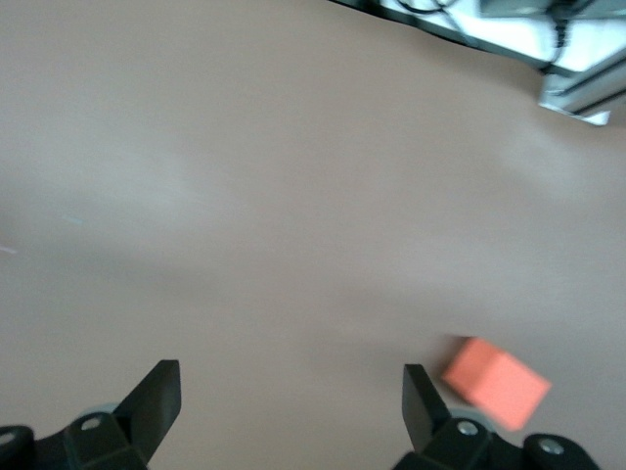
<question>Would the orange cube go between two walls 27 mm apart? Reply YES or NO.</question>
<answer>NO.</answer>
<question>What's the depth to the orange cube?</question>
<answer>388 mm.</answer>
